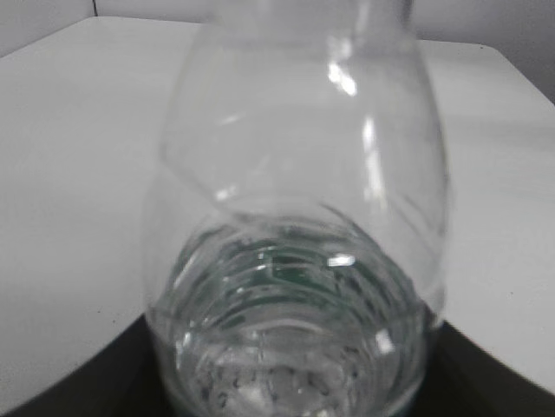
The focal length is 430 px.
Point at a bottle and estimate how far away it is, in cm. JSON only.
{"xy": [296, 219], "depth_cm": 27.6}
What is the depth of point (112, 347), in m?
0.088
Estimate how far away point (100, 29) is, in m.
0.583
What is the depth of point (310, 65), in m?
0.490
